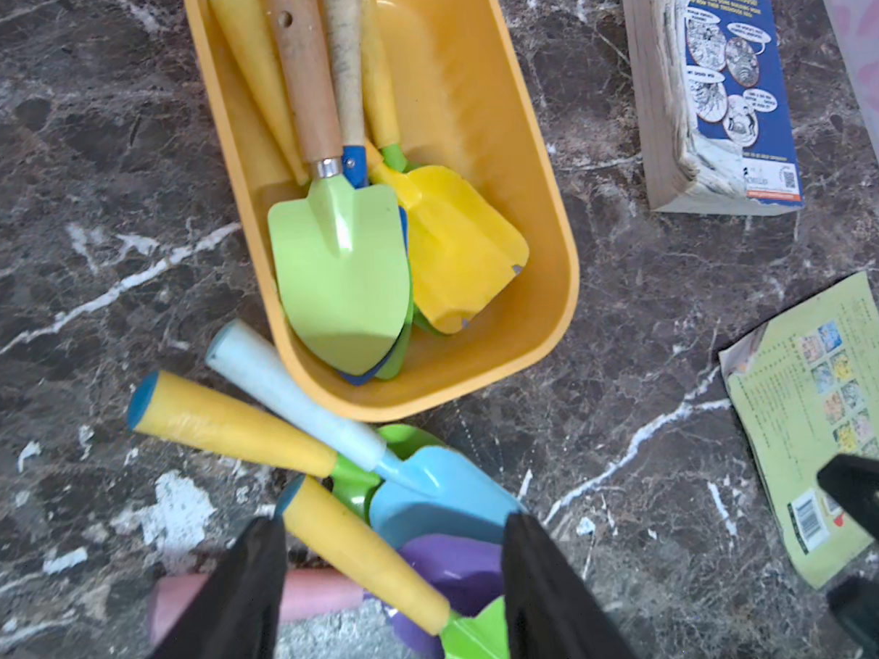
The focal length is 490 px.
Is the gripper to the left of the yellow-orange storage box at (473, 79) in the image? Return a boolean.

true

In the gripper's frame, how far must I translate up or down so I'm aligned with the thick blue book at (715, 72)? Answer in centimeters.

4.3 centimeters up

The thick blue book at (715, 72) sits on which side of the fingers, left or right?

right

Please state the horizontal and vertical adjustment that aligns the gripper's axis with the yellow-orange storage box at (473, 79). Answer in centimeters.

5.0 centimeters to the right and 4.7 centimeters up

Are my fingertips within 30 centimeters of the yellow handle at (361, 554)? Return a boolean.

true

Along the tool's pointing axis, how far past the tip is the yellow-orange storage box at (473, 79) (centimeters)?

25.6 centimeters

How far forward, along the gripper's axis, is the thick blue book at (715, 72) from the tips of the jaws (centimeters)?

32.8 centimeters

